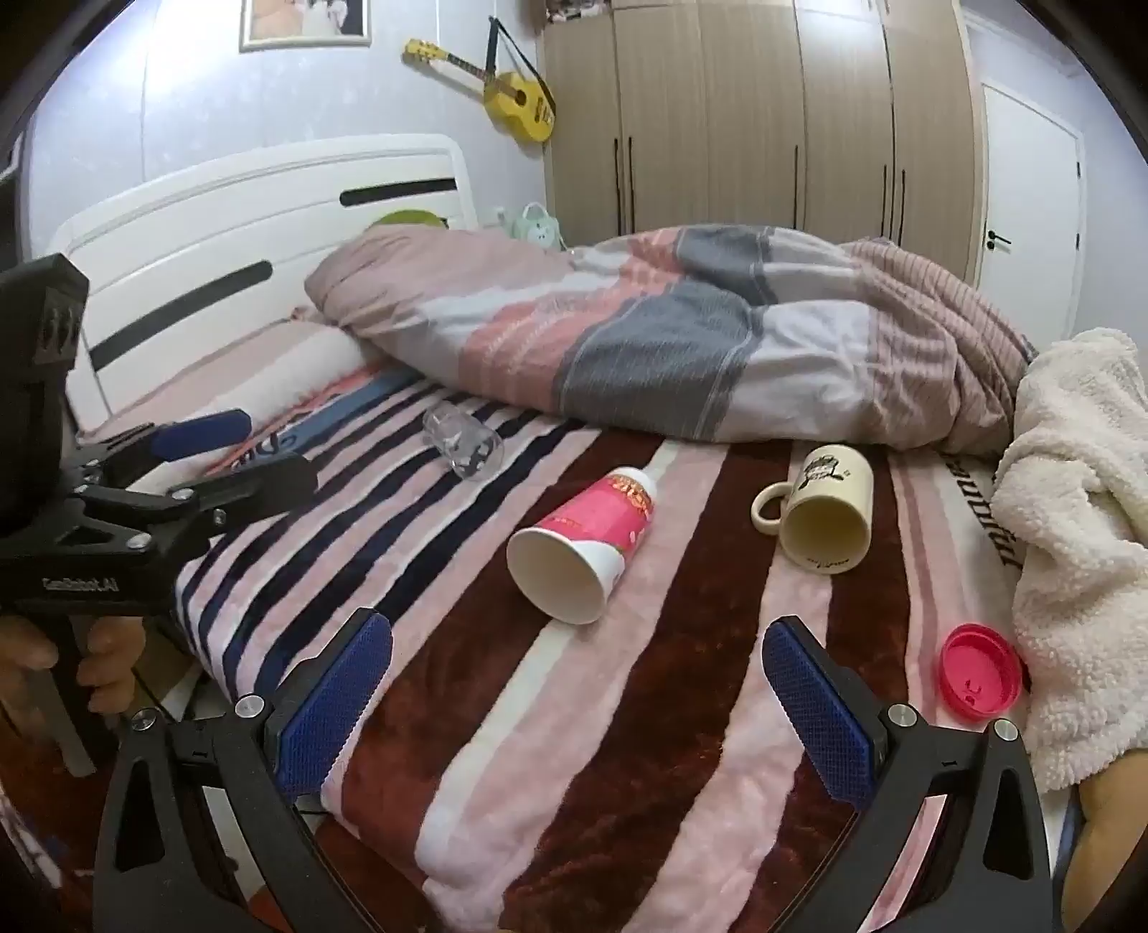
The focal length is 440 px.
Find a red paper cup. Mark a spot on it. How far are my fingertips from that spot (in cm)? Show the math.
Where the fingertips would meet: at (576, 611), depth: about 12.9 cm
Red paper cup: at (567, 562), depth: about 29.2 cm
Forward = object depth - fingertip depth = 29.2 - 12.9 = 16.3 cm
Right of the fingertips: about -0.4 cm
Down from the fingertips: about 1.2 cm
Total distance = sqrt(forward^2 + right^2 + down^2) = sqrt(16.3^2 + (-0.4)^2 + 1.2^2) = 16.3 cm
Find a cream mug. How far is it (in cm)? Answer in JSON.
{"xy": [823, 526], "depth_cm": 33.5}
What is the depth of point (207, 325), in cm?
71.9
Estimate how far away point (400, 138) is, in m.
1.020
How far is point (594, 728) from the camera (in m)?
0.248
